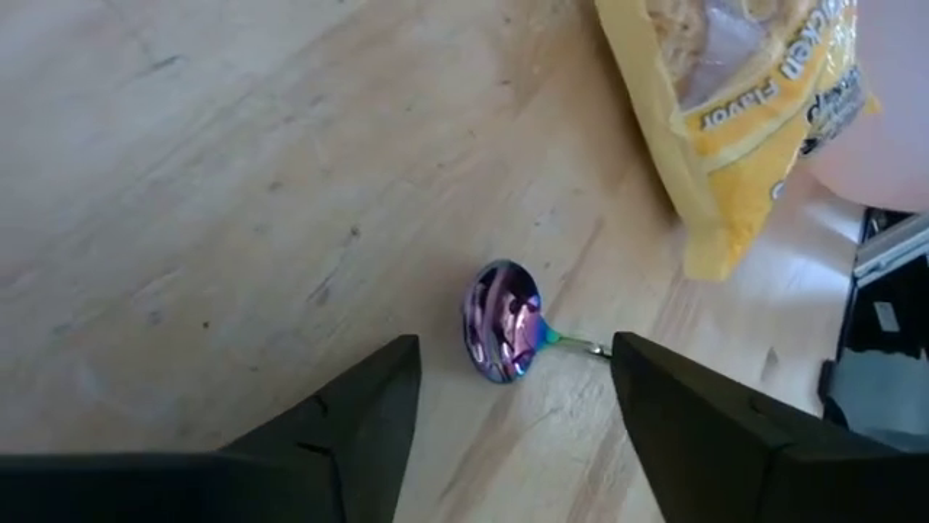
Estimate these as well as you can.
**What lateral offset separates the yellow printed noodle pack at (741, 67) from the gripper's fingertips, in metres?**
right 0.073

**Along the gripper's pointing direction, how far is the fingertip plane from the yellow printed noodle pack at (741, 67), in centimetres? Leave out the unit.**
5.8

